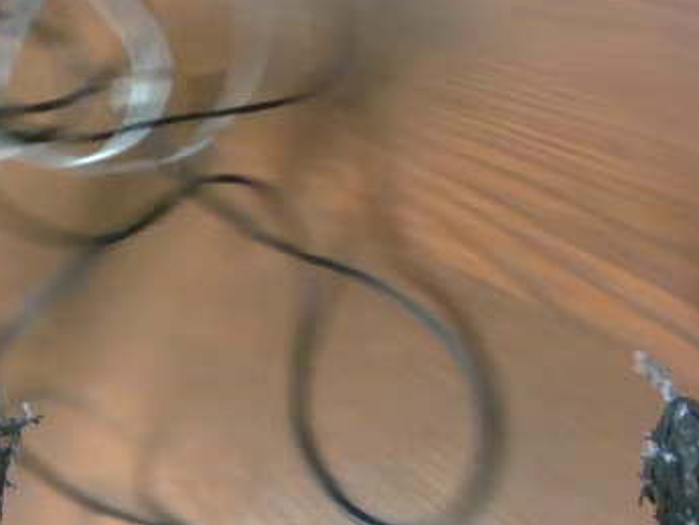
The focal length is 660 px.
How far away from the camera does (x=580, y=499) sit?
0.278m

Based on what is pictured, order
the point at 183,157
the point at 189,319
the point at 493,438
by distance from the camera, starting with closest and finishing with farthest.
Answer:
the point at 493,438 → the point at 189,319 → the point at 183,157

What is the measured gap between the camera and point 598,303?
31.1 cm

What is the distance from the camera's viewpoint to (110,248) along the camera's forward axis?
1.553 ft

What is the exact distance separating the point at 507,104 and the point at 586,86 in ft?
0.143

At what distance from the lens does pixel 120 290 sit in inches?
17.65

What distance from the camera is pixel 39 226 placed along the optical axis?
1.719 feet

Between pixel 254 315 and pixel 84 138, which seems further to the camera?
pixel 84 138

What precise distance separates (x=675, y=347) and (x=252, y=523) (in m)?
0.213

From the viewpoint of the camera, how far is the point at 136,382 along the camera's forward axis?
1.326ft

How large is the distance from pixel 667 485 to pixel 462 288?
0.253 metres

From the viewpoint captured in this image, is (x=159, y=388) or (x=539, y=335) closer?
(x=539, y=335)

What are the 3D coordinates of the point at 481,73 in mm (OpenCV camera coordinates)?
(81, -117, 405)

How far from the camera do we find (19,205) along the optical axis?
0.550 meters

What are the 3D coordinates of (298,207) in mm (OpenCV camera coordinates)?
(-33, -35, 415)

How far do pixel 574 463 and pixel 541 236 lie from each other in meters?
0.111

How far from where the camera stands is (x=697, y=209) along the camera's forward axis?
1.025 ft

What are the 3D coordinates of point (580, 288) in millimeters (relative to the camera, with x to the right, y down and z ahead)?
(108, 12, 318)

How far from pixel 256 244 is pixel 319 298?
2.57 inches

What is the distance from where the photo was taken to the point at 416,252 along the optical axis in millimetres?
364

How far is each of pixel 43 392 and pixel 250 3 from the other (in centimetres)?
35.1

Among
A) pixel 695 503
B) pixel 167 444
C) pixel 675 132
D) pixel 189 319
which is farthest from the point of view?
pixel 189 319

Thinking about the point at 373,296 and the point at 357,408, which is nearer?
the point at 357,408
